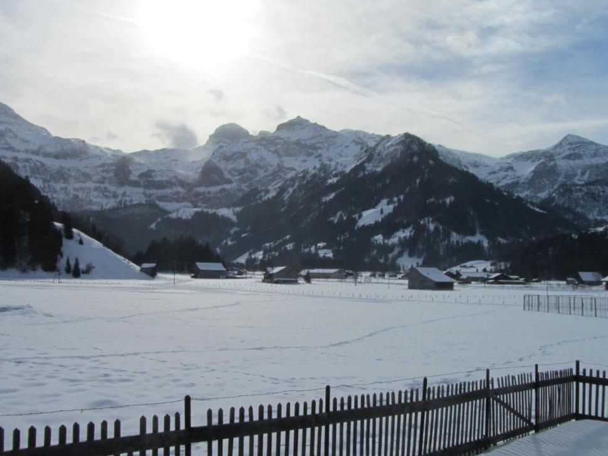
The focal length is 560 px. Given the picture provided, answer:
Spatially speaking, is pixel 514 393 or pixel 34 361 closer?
pixel 514 393

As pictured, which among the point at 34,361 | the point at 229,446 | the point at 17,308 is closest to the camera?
the point at 229,446

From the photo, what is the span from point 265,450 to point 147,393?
4.73m

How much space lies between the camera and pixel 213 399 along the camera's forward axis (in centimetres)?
1371

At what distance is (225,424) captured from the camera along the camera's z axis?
7.53m

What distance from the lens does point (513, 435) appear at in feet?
40.3

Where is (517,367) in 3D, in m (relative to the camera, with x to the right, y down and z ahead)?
(7.92, 5.20, 20.97)

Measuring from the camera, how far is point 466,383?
11.3 meters

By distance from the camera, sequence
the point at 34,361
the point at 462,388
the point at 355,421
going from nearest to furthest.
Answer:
the point at 355,421
the point at 462,388
the point at 34,361

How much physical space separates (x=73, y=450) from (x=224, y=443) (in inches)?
269

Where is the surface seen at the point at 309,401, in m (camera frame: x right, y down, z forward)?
(0.13, 4.25, 13.61)

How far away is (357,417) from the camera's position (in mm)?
8915

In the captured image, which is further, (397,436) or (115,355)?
(115,355)

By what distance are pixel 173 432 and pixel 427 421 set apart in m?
5.05

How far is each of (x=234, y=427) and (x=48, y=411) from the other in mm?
6317

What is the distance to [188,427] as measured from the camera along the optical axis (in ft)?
23.7

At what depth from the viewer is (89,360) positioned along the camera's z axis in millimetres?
18941

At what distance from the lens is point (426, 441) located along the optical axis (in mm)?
10136

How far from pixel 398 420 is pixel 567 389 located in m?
6.60

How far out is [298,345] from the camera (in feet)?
83.3

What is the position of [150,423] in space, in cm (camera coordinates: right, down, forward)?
(-332, 424, 1192)

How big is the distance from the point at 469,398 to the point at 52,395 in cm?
978

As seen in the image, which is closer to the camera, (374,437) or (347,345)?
(374,437)
